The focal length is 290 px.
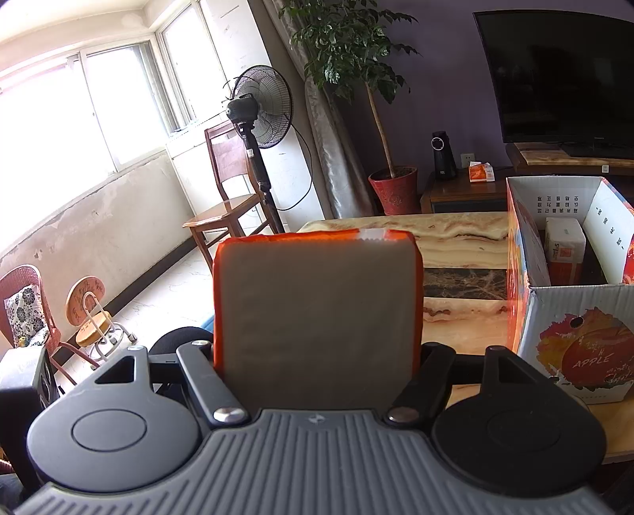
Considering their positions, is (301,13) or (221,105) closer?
(301,13)

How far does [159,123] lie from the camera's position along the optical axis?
2325mm

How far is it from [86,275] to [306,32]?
2268mm

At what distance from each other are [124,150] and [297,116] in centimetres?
173.6

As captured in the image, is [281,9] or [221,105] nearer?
[281,9]

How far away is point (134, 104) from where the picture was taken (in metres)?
2.08

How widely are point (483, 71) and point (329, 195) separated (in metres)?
1.16

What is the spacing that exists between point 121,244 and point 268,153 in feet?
5.04

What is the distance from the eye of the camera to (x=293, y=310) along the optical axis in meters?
0.08

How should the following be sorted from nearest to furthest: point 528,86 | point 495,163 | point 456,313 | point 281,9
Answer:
1. point 456,313
2. point 528,86
3. point 281,9
4. point 495,163

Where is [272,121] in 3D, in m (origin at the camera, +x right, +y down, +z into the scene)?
(-0.225, -0.680, 1.342)

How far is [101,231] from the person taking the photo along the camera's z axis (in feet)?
6.36

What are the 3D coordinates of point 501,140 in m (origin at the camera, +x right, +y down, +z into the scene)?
(1.030, -0.664, 1.334)

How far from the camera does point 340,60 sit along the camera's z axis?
1.01 m

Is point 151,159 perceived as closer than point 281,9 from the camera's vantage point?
No

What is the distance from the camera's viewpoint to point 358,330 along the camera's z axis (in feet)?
0.26

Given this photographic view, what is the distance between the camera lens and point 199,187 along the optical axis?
2.34 m

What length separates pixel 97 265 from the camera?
191.0cm

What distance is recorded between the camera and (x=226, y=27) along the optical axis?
121.6 cm

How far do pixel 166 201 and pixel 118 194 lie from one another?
48.4cm

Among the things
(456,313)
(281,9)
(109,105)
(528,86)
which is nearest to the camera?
(456,313)

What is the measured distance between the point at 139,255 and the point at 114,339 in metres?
0.90

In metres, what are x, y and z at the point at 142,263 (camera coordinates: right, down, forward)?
(-1.542, 0.042, 2.267)
